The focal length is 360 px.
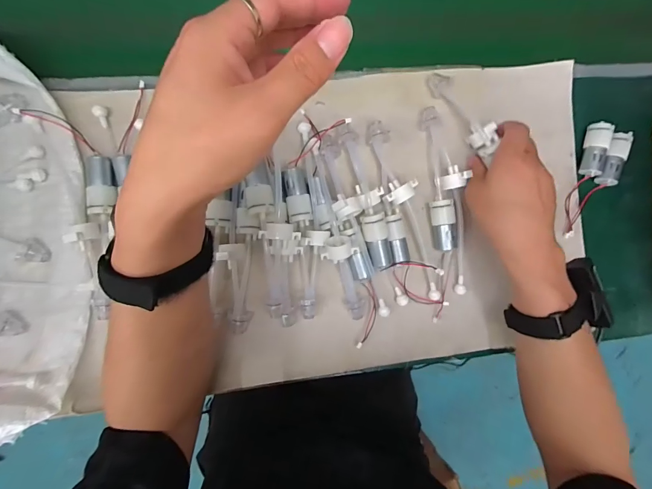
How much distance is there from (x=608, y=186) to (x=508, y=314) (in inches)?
8.93

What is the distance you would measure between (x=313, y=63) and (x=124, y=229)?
0.428ft

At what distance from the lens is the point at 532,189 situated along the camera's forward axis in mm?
339

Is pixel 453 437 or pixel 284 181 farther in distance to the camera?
pixel 453 437

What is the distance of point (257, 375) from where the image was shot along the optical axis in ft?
1.300

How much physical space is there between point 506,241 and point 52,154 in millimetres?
462

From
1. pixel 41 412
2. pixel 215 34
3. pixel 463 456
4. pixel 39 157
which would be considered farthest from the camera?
pixel 463 456

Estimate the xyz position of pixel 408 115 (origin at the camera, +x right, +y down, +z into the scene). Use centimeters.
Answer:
(9.6, -15.0, 41.6)

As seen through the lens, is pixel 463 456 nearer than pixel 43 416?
No

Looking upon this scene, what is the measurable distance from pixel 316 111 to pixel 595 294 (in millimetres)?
347

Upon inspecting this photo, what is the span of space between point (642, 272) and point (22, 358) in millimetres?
732

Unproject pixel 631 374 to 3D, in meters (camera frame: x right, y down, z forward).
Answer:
(1.176, 0.500, 1.380)

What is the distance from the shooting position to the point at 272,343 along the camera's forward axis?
396 mm

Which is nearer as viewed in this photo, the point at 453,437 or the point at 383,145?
the point at 383,145

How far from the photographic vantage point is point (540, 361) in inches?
13.99

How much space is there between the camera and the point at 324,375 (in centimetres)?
40.0

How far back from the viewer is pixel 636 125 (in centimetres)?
45.5

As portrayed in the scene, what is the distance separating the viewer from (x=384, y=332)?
0.412 metres

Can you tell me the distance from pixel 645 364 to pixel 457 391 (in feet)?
2.466

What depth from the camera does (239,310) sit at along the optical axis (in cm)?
38.2

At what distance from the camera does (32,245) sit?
0.356 m

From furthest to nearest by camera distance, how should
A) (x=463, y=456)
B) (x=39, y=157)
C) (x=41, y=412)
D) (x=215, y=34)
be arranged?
1. (x=463, y=456)
2. (x=39, y=157)
3. (x=41, y=412)
4. (x=215, y=34)

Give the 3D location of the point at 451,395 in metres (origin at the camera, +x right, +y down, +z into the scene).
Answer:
(0.483, 0.578, 1.377)
